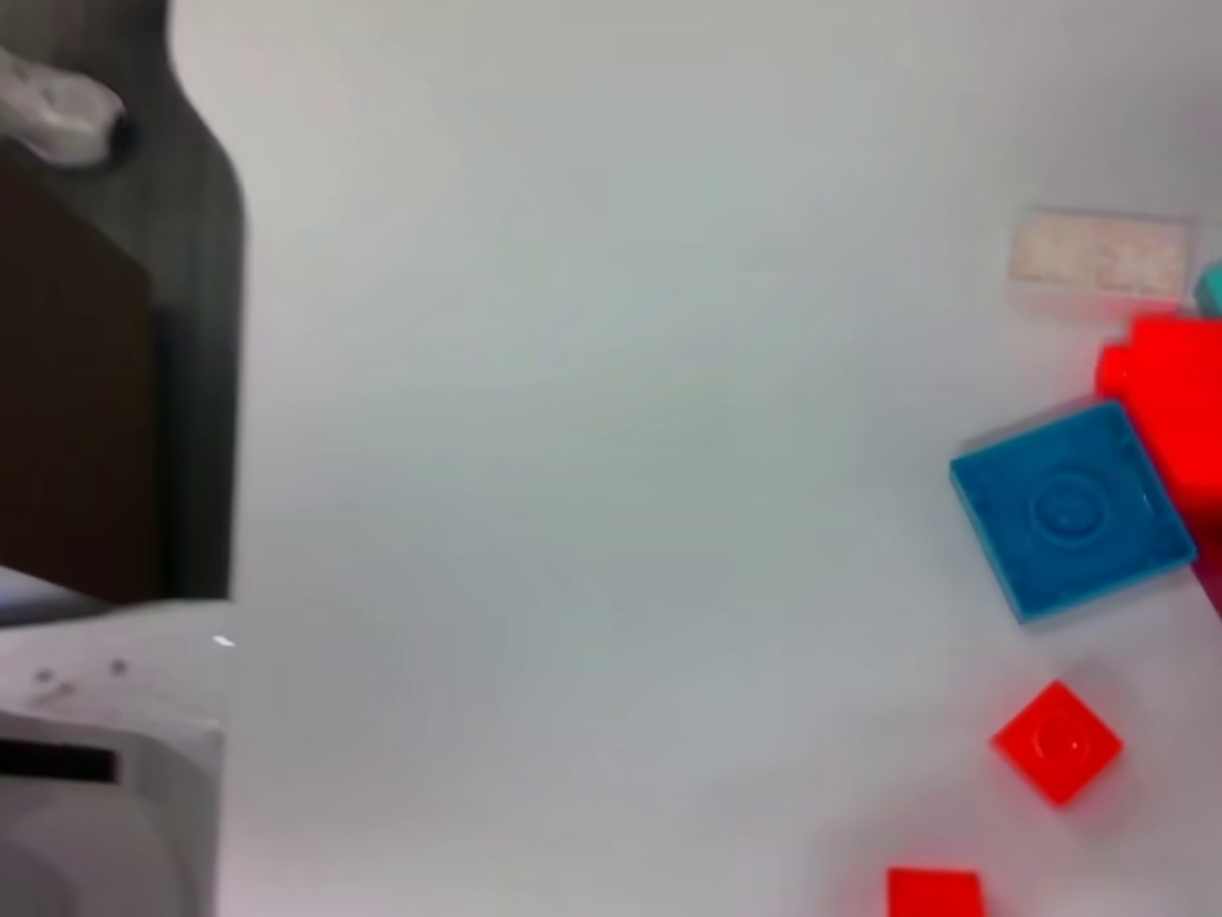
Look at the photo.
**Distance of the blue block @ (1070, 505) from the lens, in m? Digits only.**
0.209

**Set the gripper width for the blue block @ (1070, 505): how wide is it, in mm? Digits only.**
33

